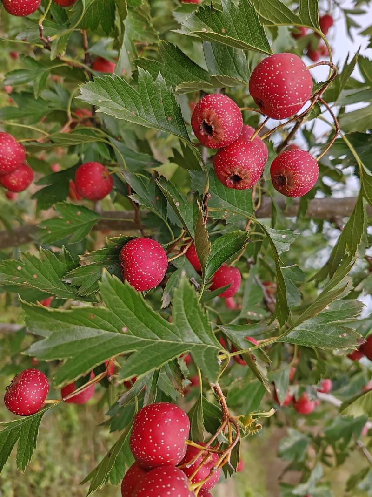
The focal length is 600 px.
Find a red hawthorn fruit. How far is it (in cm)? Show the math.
Position in the image: (281, 85)
Opposite edges: (269, 117), (291, 53)
Span in the image = √((291 − 269)² + (117 − 53)²) = 68 px
Actual span ≈ 2.5 cm
Distance from the camera = focal length × actual span ÷ span in the image = 600 × 2.5 ÷ 68 = 22.1 cm
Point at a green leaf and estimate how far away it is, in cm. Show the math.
Position in the image: (123, 333)
Opposite edges: (32, 330), (213, 333)
Span in the image = √((213 − 32)² + (333 − 330)²) = 181 px
Actual span ≈ 6.1 cm
Distance from the camera = focal length × actual span ÷ span in the image = 600 × 6.1 ÷ 181 = 20.2 cm
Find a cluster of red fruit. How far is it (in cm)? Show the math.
Position in the image: (242, 139)
Opposite edges: (244, 188), (276, 54)
Span in the image = √((276 − 244)² + (188 − 54)²) = 138 px
Actual span ≈ 5.3 cm
Distance from the camera = focal length × actual span ÷ span in the image = 600 × 5.3 ÷ 138 = 23.0 cm
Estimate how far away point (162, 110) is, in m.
0.24
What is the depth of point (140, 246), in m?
0.23
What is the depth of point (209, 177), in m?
0.26
